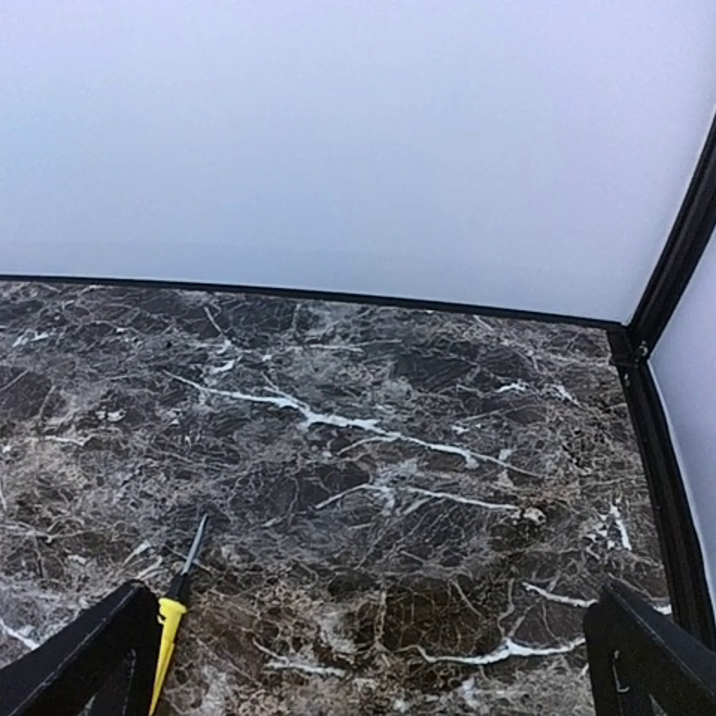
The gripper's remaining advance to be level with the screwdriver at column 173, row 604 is 4.9 inches.
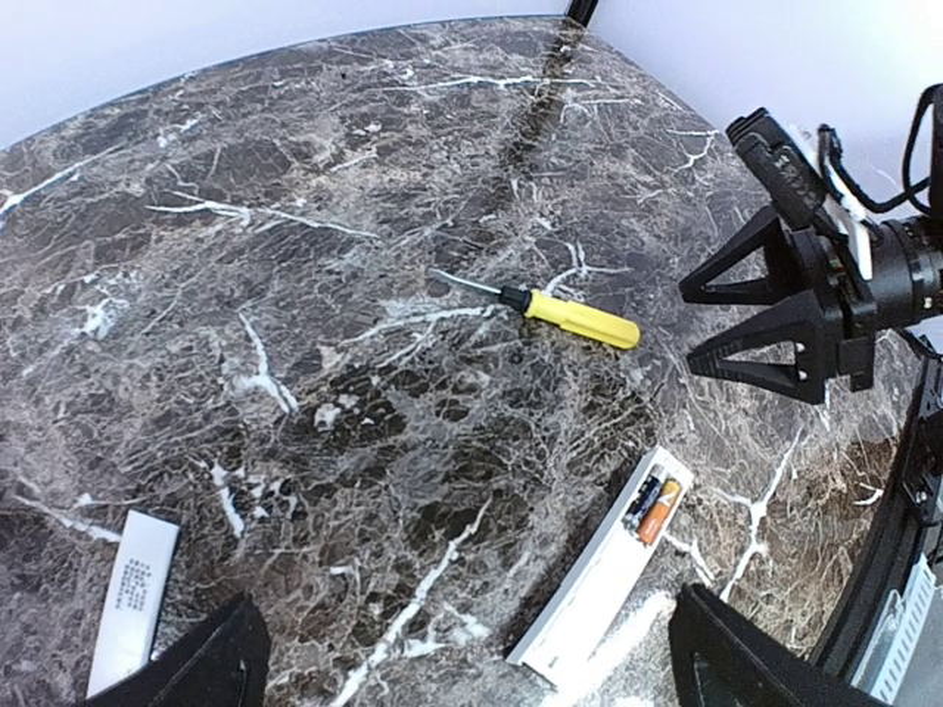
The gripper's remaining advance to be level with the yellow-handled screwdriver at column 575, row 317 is 9.4 inches.
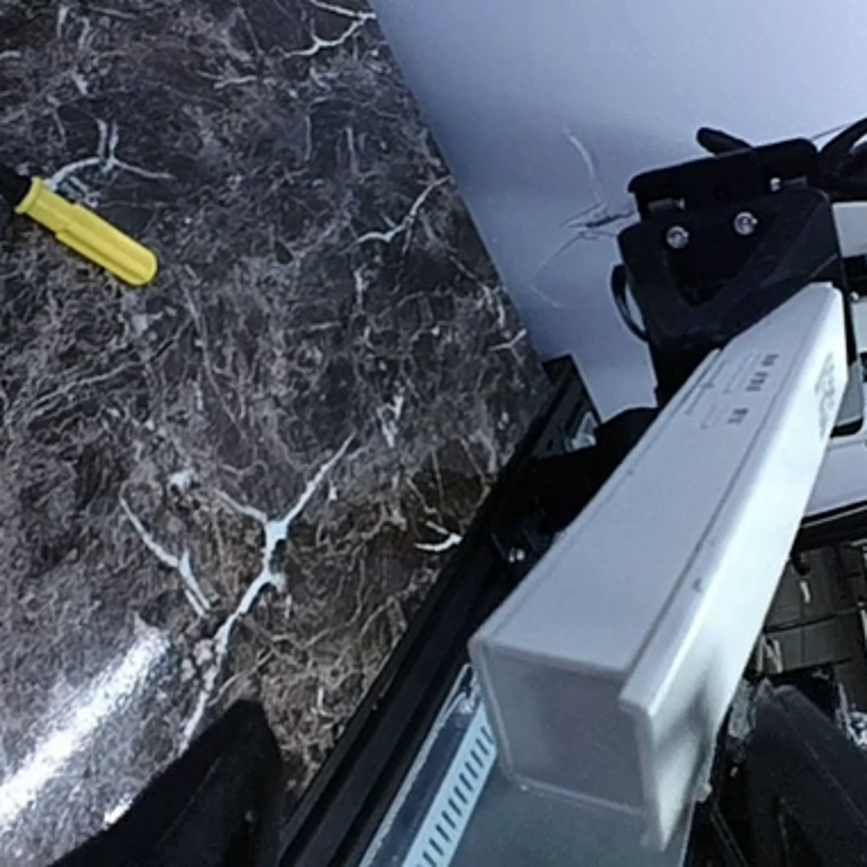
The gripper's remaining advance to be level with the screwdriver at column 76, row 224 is 10.0 inches.
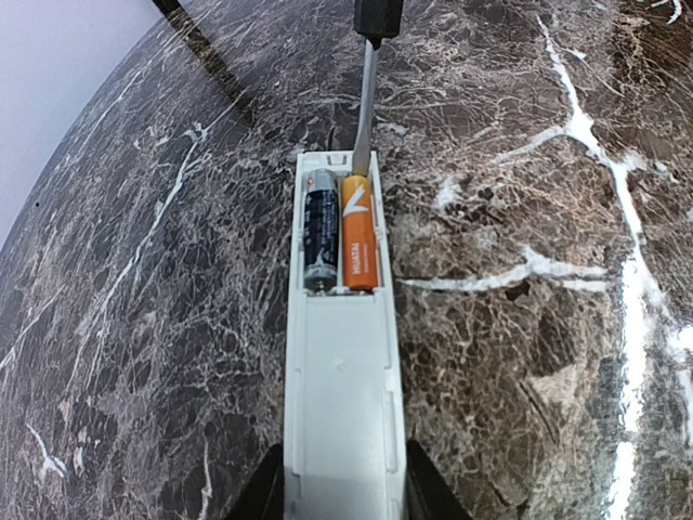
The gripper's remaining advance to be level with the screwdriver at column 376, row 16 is 1.6 inches.
